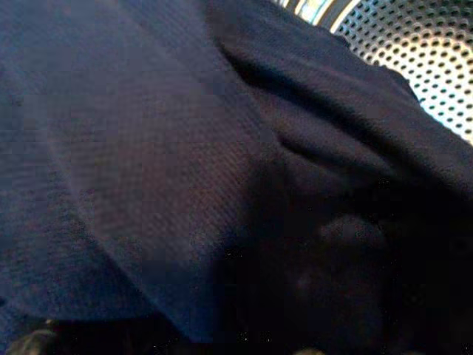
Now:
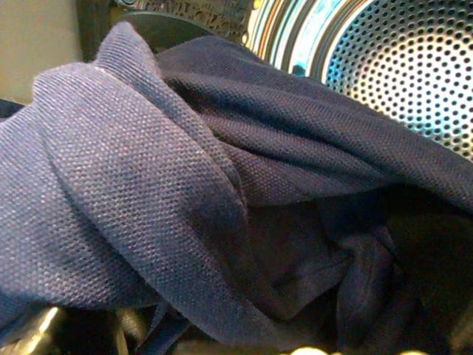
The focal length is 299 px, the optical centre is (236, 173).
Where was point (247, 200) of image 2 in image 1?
on the gripper
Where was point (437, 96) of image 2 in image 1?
[446, 101]
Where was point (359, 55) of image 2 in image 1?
[366, 37]
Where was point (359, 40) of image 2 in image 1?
[370, 19]
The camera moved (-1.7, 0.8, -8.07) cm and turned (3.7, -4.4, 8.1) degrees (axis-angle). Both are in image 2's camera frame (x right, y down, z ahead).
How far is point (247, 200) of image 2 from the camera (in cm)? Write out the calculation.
In image 1: it moves with the camera, so can't triangulate
Estimated depth ≈ 6.7 cm
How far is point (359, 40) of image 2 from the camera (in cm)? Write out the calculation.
In image 1: (370, 19)
Lens distortion: small
With the camera's turn undone = (370, 19) rotated by (-3.7, 4.4, -8.1) degrees = (371, 19)
Shift in y = 19 - 40 = -21 px
Pixels from centre = 19 - 173 = -154 px
Depth = (focal length * move down - pixels from centre * move ahead) / shift = (299 * 0.8 - (-154) * (-8.07)) / (-21) = (239.2 - 1242.78) / (-21) = -1003.58 / (-21) = 47.8 cm
